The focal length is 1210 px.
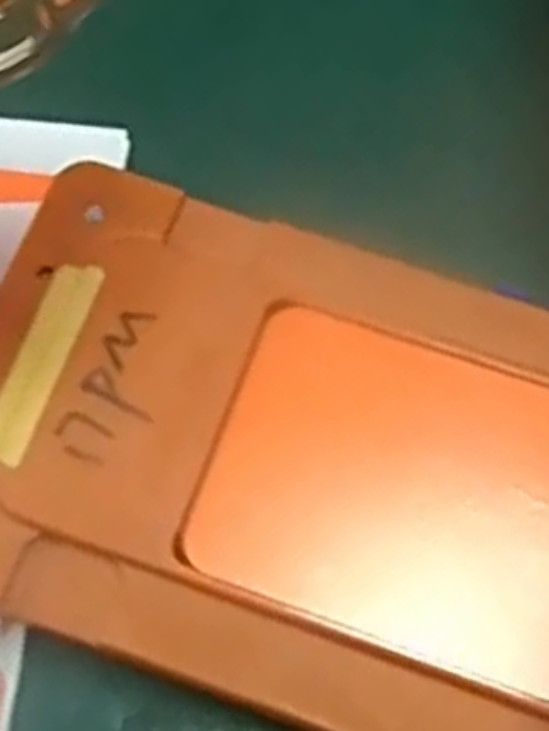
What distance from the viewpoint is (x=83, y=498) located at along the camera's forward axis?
29.6cm

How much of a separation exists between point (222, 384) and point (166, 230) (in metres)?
0.048

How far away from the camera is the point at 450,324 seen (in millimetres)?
310

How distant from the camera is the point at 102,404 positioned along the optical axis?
0.301 meters

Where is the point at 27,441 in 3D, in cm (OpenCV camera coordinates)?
(-5.9, 1.8, 29.9)

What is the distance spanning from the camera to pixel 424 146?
542 mm

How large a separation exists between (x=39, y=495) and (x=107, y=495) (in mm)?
16

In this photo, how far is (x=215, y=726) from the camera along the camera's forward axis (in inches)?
13.61

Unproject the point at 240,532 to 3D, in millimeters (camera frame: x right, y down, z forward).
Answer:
(-8, 39, 294)

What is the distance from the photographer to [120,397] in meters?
0.301

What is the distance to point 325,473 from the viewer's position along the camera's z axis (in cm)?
29.9

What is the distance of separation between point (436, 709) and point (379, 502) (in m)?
0.048

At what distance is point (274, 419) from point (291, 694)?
0.207 ft

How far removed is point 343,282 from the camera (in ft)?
1.033

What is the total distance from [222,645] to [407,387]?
75mm

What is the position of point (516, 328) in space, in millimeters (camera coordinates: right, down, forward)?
(62, -10, 310)

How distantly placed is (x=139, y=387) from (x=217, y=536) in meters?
0.041

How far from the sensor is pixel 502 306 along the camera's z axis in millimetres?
313
